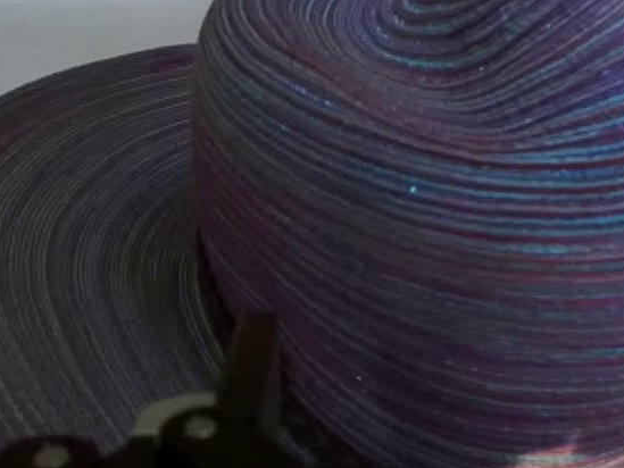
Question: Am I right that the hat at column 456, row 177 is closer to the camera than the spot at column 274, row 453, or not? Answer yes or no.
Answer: no

